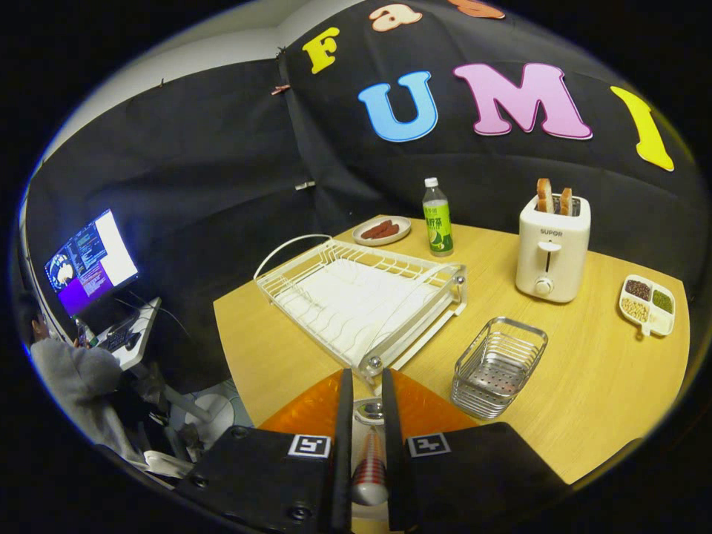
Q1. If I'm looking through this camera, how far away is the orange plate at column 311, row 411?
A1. The orange plate at column 311, row 411 sits about 87 mm away.

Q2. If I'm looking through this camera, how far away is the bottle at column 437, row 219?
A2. The bottle at column 437, row 219 sits about 513 mm away.

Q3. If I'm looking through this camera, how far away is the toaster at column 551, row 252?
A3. The toaster at column 551, row 252 sits about 281 mm away.

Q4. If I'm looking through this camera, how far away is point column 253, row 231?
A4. Point column 253, row 231 sits about 1065 mm away.

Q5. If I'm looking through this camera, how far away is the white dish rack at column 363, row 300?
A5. The white dish rack at column 363, row 300 sits about 487 mm away.

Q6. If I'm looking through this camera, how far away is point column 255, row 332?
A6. Point column 255, row 332 sits about 511 mm away.

